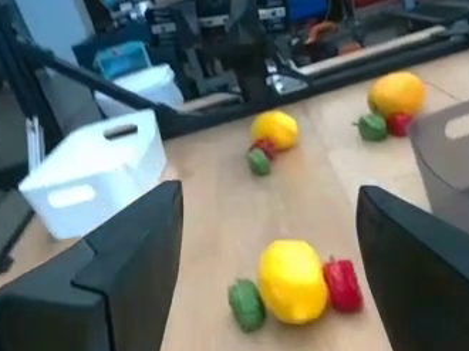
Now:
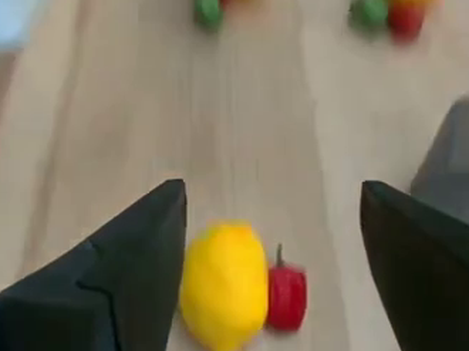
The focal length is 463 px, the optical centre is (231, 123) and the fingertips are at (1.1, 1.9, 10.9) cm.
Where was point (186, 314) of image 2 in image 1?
[264, 295]
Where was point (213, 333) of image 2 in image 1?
[285, 297]
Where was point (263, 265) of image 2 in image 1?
[313, 256]
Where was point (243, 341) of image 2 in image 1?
[313, 311]
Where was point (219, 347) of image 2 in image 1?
[293, 310]
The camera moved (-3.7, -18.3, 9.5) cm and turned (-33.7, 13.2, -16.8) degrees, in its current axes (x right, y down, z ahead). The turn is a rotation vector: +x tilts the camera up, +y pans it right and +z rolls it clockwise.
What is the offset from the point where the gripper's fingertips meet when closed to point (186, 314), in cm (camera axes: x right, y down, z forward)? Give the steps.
In image 1: (264, 295)
Lens distortion: small
Corrected for the turn = (264, 295) rotated by (33.7, -13.2, 16.8) degrees = (146, 2)
Shift in y = 2 − 314 = -312 px
Pixels from centre = 2 − 123 = -121 px
Depth = (focal length × move down − pixels from centre × move ahead) ÷ shift = (463 × (-18.3) − (-121) × 9.5) ÷ (-312) = (-8472.9 − (-1149.5)) ÷ (-312) = -7323.4 ÷ (-312) = 23.5 cm
Right of the camera = (x − centre x) × depth ÷ focal length = (186 − 231) × 23.5 ÷ 463 = -2.3 cm
Down from the camera = (y − centre y) × depth ÷ focal length = (314 − 123) × 23.5 ÷ 463 = 9.7 cm
From the fingertips = (right, down, depth) − fingertips = (-2.3, 9.7, 23.5) − (1.1, 1.9, 10.9) = (-3.4, 7.8, 12.6) cm
Between the fingers? no
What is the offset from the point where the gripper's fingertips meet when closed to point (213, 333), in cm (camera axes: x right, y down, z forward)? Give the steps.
In image 1: (285, 297)
Lens distortion: small
Corrected for the turn = (285, 297) rotated by (33.7, -13.2, 16.8) degrees = (165, 10)
Shift in y = 10 − 333 = -323 px
Pixels from centre = 10 − 123 = -113 px
Depth = (focal length × move down − pixels from centre × move ahead) ÷ shift = (463 × (-18.3) − (-113) × 9.5) ÷ (-323) = (-8472.9 − (-1073.5)) ÷ (-323) = -7399.4 ÷ (-323) = 22.9 cm
Right of the camera = (x − centre x) × depth ÷ focal length = (213 − 231) × 22.9 ÷ 463 = -0.9 cm
Down from the camera = (y − centre y) × depth ÷ focal length = (333 − 123) × 22.9 ÷ 463 = 10.4 cm
From the fingertips = (right, down, depth) − fingertips = (-0.9, 10.4, 22.9) − (1.1, 1.9, 10.9) = (-2.0, 8.5, 12.0) cm
Between the fingers? no
